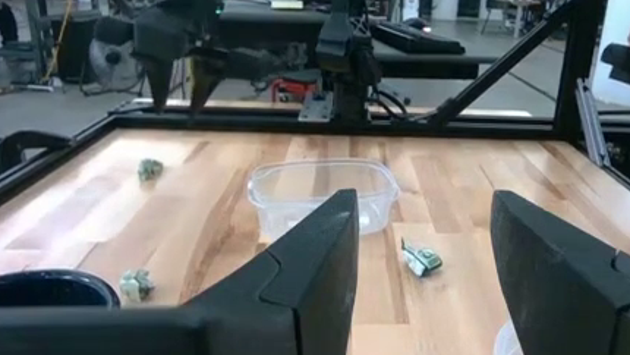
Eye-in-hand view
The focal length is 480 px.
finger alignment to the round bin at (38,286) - 209 millimetres left, 122 millimetres down
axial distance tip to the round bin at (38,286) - 125 millimetres
